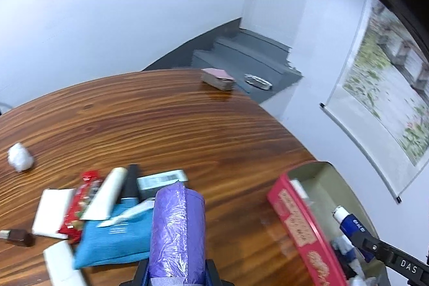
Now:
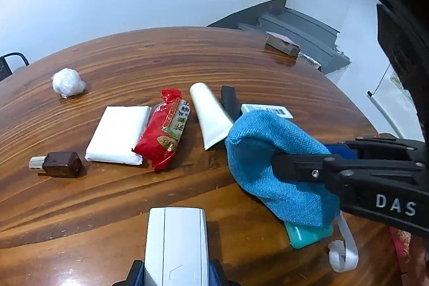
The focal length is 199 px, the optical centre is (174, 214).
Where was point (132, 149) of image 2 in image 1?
[58, 231]
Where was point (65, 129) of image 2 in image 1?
[21, 204]
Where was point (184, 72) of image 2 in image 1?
[109, 140]
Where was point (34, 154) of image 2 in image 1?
[1, 224]
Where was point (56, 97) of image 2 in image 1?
[13, 169]
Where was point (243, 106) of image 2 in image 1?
[141, 180]
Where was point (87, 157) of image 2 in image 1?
[34, 233]
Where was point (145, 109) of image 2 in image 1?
[69, 192]
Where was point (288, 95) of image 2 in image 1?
[203, 146]
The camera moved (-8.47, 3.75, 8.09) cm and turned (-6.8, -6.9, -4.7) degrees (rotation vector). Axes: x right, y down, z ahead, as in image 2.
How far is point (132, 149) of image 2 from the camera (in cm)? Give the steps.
Same point in image 1: (58, 231)
Lens distortion: too large to triangulate
Depth ≈ 15.6 cm
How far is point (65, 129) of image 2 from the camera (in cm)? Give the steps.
Same point in image 1: (21, 204)
Lens distortion: too large to triangulate
Depth ≈ 20.6 cm
